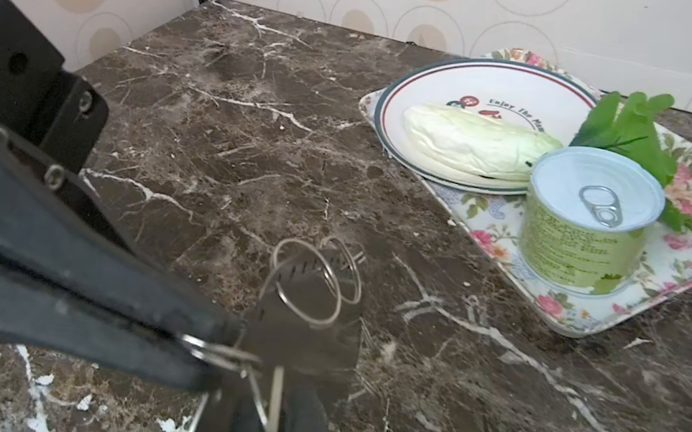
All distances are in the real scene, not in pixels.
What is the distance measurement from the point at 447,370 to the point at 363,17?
511 millimetres

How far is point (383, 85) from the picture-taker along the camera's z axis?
560 mm

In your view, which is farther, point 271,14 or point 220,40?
point 271,14

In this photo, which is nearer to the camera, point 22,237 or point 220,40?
point 22,237

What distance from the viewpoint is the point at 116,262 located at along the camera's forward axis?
83mm

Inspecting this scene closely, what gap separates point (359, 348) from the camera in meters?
0.34

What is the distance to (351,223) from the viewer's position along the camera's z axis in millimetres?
417

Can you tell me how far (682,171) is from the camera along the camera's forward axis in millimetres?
438

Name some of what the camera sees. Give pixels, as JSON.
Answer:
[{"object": "keyring", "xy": [310, 318]}]

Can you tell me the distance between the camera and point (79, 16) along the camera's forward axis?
0.67 m

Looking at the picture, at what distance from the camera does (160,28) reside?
0.71m

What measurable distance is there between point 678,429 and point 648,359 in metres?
0.04

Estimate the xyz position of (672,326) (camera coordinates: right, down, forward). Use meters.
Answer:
(0.202, 0.062, 0.349)

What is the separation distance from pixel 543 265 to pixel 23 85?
334 millimetres

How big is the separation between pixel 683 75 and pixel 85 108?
1.874 ft

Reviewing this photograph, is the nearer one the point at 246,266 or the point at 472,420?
the point at 472,420

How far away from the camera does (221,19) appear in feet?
2.37

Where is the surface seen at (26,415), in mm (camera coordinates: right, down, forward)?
(-214, 124, 312)
